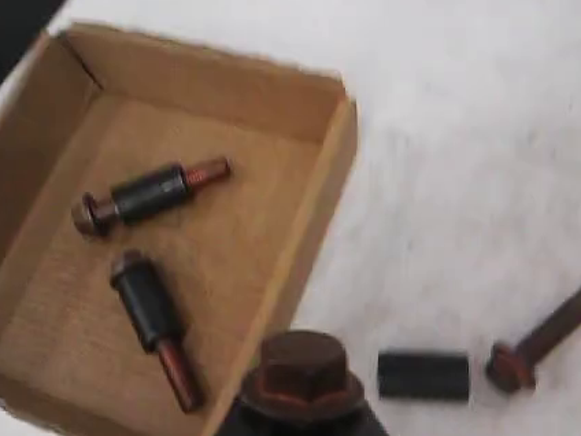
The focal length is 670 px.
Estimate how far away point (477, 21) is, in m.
0.334
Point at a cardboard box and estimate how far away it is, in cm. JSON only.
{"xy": [6, 306], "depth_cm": 31.8}
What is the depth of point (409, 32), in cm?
33.9
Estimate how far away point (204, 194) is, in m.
0.324
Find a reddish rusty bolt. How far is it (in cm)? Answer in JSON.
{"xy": [511, 365], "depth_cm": 25.5}
